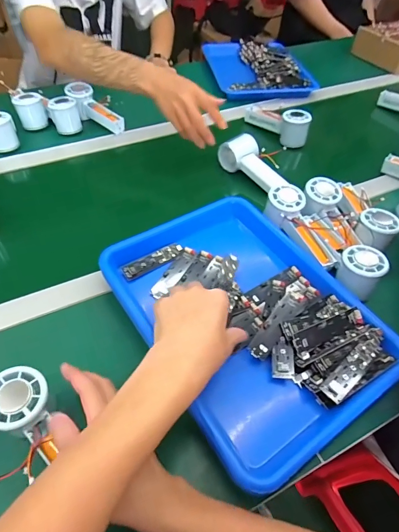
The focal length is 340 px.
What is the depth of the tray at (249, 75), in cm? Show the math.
Edge pixels: (203, 45), (319, 87)
True size ≈ 34.2 cm
Size in the image = √((319 - 203)² + (87 - 45)²) = 123 px
Distance = focal length · true size / size in the image = 340 · 34.2 / 123 = 94.5 cm
